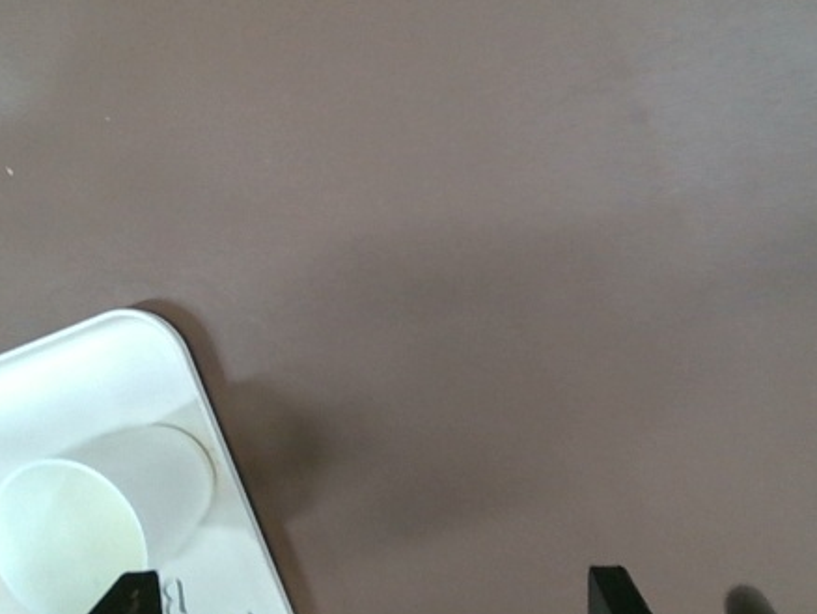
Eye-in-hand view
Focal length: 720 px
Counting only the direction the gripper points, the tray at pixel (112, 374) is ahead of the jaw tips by 22cm.
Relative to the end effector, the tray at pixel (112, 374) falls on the left.
